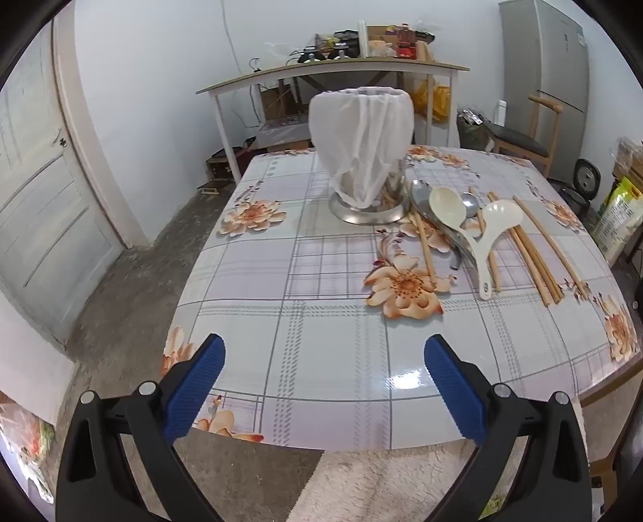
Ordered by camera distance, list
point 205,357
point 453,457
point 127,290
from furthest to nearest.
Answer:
point 127,290, point 453,457, point 205,357

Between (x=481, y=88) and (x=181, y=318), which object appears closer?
(x=181, y=318)

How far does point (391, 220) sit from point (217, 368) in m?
0.279

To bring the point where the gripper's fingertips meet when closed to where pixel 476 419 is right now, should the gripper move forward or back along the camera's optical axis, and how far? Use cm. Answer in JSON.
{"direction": "back", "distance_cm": 7.6}

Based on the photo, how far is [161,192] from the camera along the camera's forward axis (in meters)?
1.271

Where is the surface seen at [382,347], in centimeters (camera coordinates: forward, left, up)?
(19.4, -5.0, -6.4)

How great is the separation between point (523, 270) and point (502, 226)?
0.238ft

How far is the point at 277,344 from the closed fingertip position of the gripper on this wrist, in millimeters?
91

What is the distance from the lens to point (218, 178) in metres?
1.667

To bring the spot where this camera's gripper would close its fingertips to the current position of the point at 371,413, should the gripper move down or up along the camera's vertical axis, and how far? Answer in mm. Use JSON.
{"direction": "down", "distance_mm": 70}

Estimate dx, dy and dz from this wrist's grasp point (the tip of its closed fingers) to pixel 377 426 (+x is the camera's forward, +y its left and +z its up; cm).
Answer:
(1.9, -4.0, -7.7)

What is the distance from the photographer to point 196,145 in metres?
1.507

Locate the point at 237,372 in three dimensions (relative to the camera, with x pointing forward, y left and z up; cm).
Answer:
(19.0, 7.2, -8.7)

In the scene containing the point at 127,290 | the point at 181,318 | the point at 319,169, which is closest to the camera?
the point at 181,318

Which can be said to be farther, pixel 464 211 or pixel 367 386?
pixel 464 211

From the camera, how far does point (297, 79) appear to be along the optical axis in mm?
1633

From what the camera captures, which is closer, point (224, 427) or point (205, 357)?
point (205, 357)

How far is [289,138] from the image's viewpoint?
1.149 meters

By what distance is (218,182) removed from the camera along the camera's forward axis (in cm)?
162.2

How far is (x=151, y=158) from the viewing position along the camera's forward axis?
1.131 metres

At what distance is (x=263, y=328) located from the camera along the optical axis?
222 mm

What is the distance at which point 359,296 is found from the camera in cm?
23.6

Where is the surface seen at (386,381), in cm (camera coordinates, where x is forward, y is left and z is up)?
(17.2, -5.0, -8.5)

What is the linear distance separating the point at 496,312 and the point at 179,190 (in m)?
1.792

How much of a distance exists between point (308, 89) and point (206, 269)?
2100 millimetres

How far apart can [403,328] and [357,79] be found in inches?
80.81

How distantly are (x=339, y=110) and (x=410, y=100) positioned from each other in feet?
0.298
